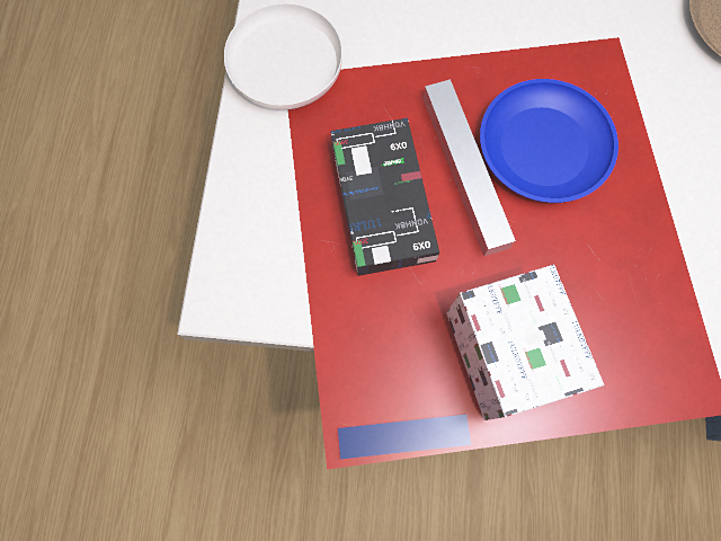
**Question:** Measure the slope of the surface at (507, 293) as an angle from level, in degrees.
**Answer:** 0 deg

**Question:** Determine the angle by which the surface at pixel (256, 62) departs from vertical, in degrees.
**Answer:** 90 deg

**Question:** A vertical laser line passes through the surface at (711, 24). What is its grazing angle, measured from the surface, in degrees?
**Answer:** 90 deg

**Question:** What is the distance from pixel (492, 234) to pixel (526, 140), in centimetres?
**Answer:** 12 centimetres

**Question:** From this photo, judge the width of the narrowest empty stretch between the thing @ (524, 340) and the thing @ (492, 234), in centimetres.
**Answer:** 4 centimetres

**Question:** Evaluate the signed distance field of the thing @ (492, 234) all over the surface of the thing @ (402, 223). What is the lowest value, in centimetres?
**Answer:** 3 centimetres

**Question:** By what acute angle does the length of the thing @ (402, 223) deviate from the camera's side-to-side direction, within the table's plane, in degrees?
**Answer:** 79 deg

